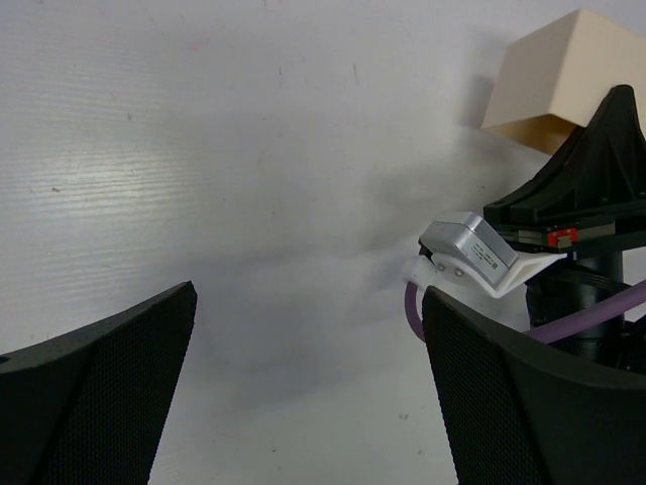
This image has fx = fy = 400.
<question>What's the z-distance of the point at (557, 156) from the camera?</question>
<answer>0.267 metres.</answer>
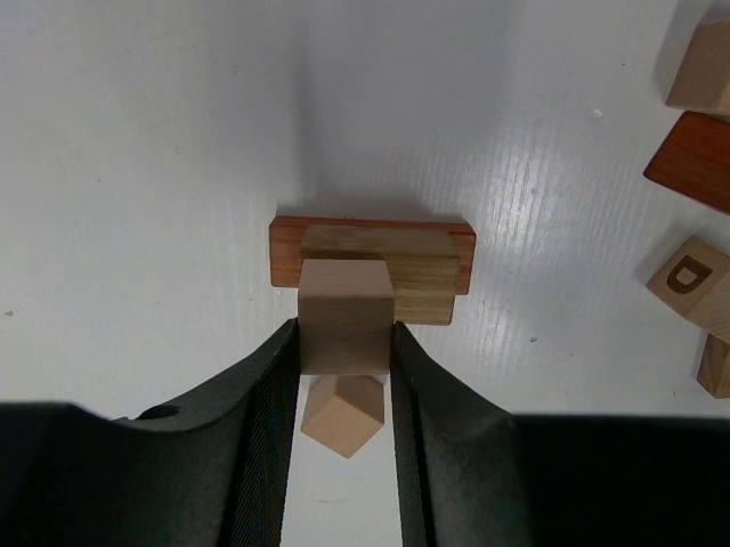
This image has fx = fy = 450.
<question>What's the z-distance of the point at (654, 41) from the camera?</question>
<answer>0.170 metres.</answer>
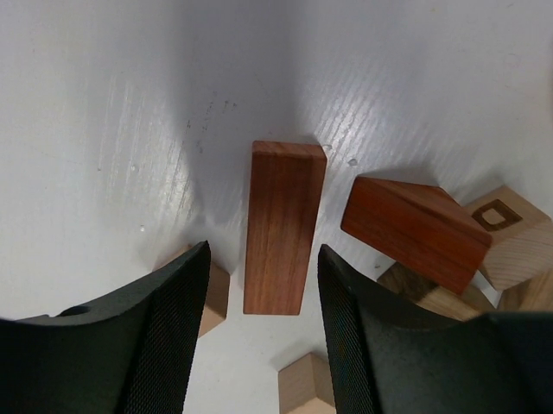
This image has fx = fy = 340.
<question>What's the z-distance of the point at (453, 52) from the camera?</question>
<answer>0.126 metres.</answer>
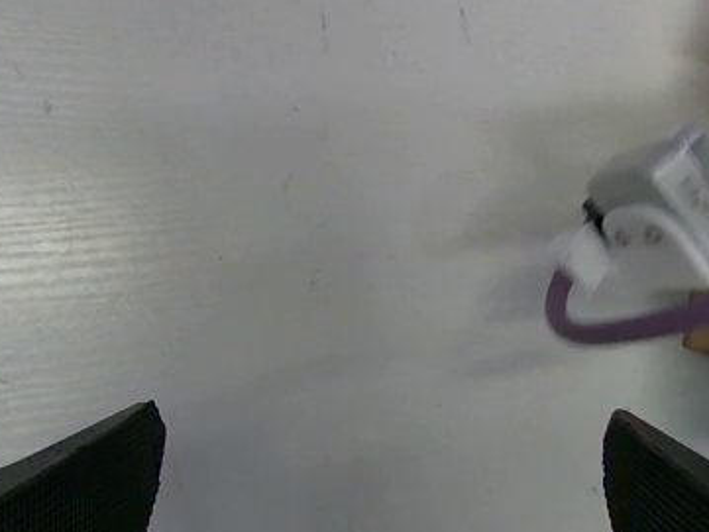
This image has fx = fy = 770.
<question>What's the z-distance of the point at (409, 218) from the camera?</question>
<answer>0.326 metres.</answer>
